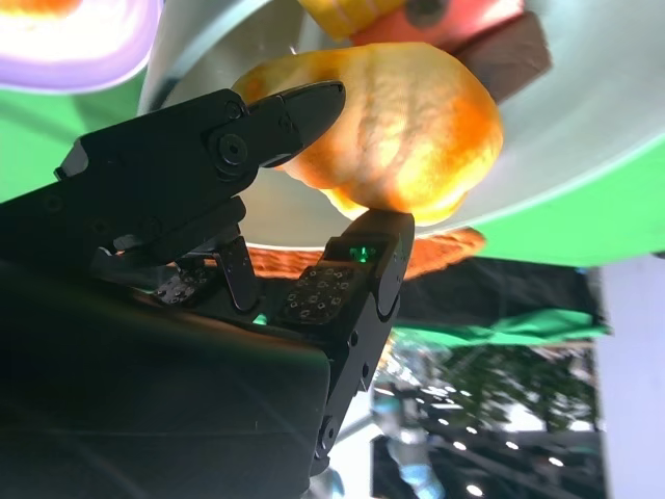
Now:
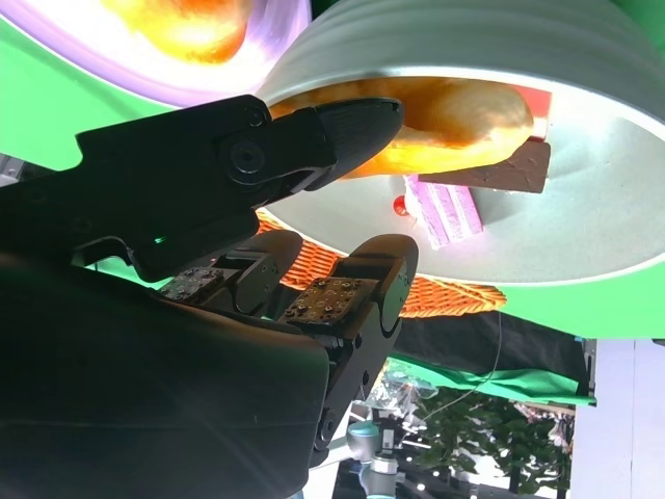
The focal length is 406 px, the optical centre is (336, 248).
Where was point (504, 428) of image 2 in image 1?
[527, 374]
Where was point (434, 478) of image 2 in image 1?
[472, 435]
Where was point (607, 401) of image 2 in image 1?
[624, 329]
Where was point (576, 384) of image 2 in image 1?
[587, 316]
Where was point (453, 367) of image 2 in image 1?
[460, 324]
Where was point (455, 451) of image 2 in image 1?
[484, 405]
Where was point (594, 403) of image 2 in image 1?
[610, 332]
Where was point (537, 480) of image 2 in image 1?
[570, 416]
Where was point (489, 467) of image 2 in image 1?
[521, 413]
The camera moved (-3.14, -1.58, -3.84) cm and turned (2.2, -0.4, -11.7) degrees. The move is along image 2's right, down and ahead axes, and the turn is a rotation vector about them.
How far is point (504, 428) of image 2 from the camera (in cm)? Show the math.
Match in image 1: (527, 374)
Lens distortion: small
Corrected for the turn = (527, 374) rotated by (-2.2, 0.4, 11.7) degrees = (502, 429)
Shift in x = 502 − 504 = -2 px, too small to triangulate
Estimated depth ≈ 402.4 cm
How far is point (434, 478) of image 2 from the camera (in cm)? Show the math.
Match in image 1: (472, 435)
Lens distortion: small
Corrected for the turn = (472, 435) rotated by (-2.2, 0.4, 11.7) degrees = (435, 479)
Shift in x = 435 − 434 = 1 px, too small to triangulate
Estimated depth ≈ 479.0 cm
